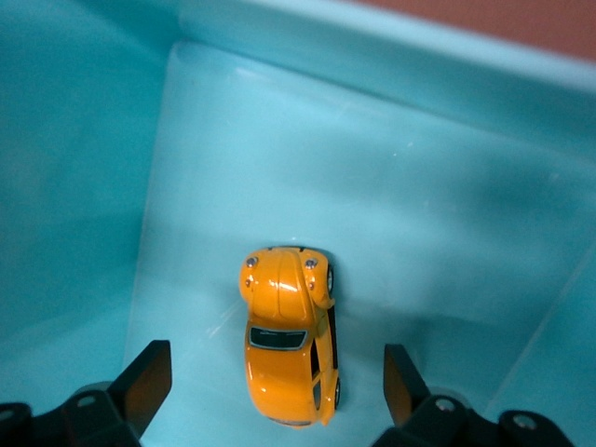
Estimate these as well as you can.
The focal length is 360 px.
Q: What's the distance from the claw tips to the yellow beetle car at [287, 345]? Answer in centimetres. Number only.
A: 1.1
